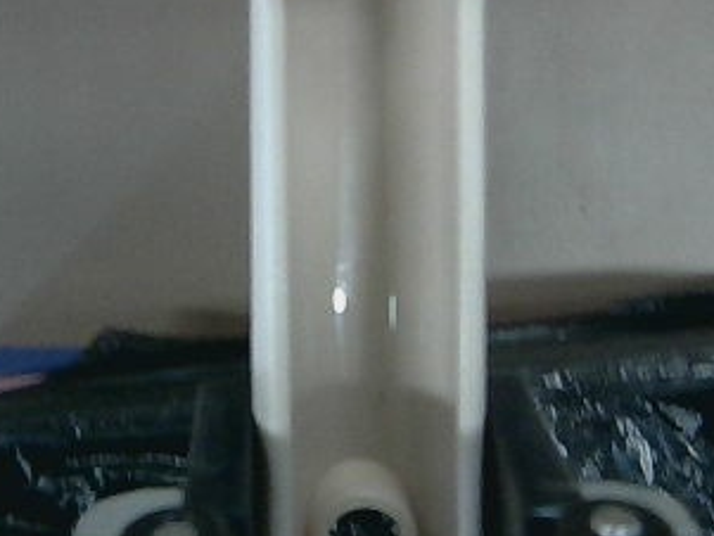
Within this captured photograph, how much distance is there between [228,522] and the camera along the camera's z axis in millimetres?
120

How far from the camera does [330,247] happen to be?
155 millimetres

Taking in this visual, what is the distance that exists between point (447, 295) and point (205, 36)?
233 millimetres

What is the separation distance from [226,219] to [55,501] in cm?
10.4

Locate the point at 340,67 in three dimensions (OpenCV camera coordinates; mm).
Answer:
(-2, -28, 155)

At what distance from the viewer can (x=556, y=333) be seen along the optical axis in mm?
377

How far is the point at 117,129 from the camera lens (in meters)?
0.362

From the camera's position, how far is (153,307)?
1.218ft

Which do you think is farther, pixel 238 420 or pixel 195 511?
pixel 238 420

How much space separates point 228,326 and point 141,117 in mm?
76

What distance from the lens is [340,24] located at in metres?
0.155

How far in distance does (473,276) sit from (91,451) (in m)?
0.207

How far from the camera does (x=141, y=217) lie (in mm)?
367

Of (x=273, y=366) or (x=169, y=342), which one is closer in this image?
(x=273, y=366)

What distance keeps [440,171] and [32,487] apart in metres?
0.221

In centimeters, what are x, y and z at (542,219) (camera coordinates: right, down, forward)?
(6.2, -1.7, 37.8)

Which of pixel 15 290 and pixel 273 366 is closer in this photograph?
pixel 273 366

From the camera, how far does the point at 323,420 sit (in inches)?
6.07

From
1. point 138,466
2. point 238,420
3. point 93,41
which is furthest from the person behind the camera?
point 93,41

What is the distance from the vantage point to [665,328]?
1.259 ft

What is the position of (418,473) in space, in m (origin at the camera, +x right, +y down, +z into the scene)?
(0.008, 0.028, 0.155)

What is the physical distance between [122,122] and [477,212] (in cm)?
23.5

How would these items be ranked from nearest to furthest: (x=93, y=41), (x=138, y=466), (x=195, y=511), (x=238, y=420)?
1. (x=195, y=511)
2. (x=238, y=420)
3. (x=138, y=466)
4. (x=93, y=41)
